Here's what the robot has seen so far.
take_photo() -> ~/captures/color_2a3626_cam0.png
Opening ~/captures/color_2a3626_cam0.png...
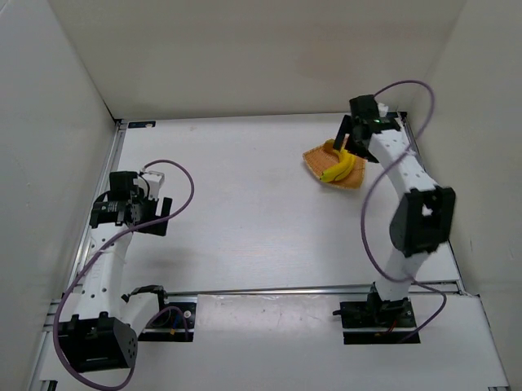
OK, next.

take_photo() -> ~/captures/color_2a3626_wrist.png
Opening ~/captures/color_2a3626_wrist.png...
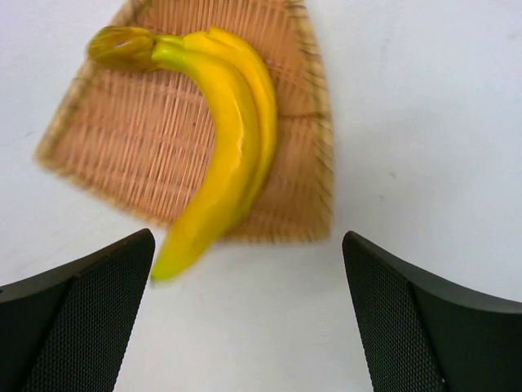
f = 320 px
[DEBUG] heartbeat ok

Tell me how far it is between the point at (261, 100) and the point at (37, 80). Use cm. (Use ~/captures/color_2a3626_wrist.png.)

Roughly 19.2 cm.

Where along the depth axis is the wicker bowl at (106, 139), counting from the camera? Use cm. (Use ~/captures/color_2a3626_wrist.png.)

It's roughly 26.8 cm from the lens.

